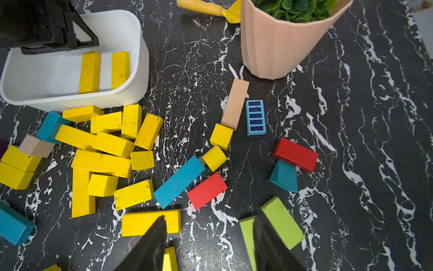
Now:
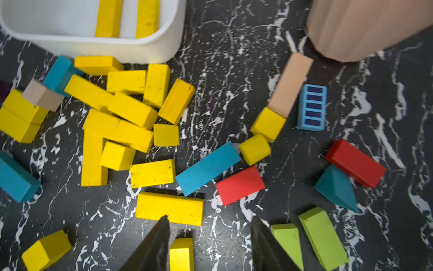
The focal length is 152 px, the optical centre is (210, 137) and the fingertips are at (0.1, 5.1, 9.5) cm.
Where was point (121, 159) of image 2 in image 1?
[104, 186]
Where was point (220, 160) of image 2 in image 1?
[188, 172]
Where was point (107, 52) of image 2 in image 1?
[89, 103]
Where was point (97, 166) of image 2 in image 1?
[86, 197]
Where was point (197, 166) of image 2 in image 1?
[170, 180]
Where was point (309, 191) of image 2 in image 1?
[266, 184]
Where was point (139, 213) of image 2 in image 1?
[125, 231]
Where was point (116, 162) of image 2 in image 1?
[100, 189]
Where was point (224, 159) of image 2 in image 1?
[191, 171]
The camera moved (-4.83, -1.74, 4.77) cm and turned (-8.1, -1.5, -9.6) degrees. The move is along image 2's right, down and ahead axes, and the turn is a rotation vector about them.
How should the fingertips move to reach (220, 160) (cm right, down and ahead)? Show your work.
Match in image 1: (188, 172)
Lens distortion: small
Corrected for the turn = (188, 172) rotated by (8.1, 1.5, 9.6) degrees = (189, 146)
Disparity in x = 189 - 220 = -31 px
Pixels from centre = 189 - 210 = -21 px
Depth = (focal length * move right - pixels from centre * move ahead) / disparity = (152 * (-4.83) - (-21) * 4.77) / (-31) = (-734.16 - (-100.17)) / (-31) = -633.99 / (-31) = 20.5 cm
Right of the camera ≈ 1.4 cm
Down from the camera ≈ 2.9 cm
From the fingertips = (right, down, depth) - fingertips = (1.4, 2.9, 20.5) - (0.1, 5.1, 9.5) = (1.3, -2.2, 11.0) cm
Would the fingertips close on that exact spot? no
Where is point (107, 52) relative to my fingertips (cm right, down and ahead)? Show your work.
Match in image 1: (89, 103)
Lens distortion: small
Corrected for the turn = (89, 103) rotated by (8.1, 1.5, 9.6) degrees = (99, 60)
Disparity in x = 99 - 107 = -8 px, too small to triangulate
Estimated depth ≈ 21.0 cm
Right of the camera ≈ -14.2 cm
Down from the camera ≈ -10.9 cm
From the fingertips = (right, down, depth) - fingertips = (-14.2, -10.9, 21.0) - (0.1, 5.1, 9.5) = (-14.3, -16.0, 11.5) cm
Would the fingertips close on that exact spot? no
